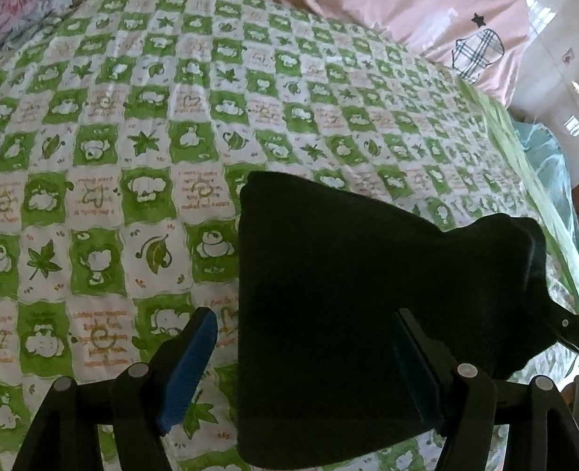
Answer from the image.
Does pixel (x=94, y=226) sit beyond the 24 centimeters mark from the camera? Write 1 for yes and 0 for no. 0
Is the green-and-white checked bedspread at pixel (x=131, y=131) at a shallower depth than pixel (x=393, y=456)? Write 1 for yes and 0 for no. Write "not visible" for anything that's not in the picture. 0
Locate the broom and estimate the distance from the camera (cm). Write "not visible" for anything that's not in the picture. not visible
